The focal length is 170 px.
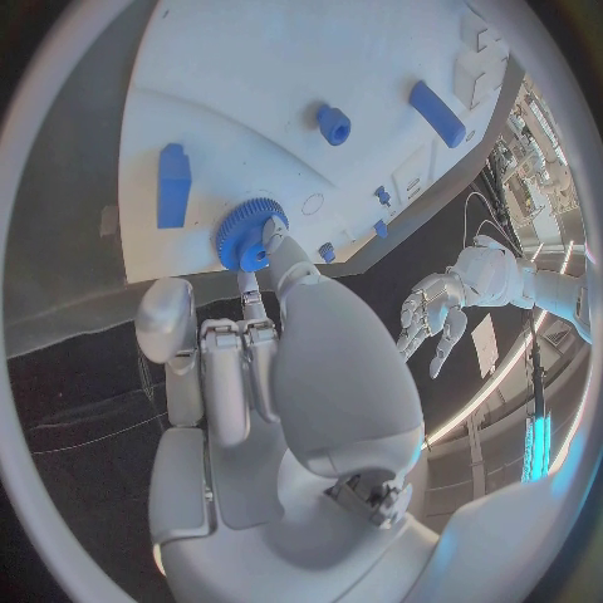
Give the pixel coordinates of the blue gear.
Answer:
(246, 240)

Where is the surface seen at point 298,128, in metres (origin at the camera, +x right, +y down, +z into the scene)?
(0.001, -0.072, 0.071)

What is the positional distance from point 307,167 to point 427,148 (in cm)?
16.6

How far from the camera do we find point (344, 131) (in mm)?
62

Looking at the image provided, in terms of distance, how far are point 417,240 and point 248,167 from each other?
784 millimetres

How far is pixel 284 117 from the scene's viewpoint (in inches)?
2.49

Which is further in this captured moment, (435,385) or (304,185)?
(435,385)

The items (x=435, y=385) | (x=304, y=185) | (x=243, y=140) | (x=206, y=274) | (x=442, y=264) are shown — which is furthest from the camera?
(x=435, y=385)

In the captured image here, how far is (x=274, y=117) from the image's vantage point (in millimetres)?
61

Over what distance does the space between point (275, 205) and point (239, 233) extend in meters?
0.032

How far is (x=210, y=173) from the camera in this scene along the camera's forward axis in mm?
76

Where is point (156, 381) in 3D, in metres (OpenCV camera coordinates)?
(-0.508, 0.235, 0.464)

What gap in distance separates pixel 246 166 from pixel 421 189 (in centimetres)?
28.6

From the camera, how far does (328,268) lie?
0.364m

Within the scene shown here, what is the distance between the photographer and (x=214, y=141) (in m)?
0.062

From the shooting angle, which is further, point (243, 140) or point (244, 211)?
point (244, 211)

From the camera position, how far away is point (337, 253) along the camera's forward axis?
0.309 metres

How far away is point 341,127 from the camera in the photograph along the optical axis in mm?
62
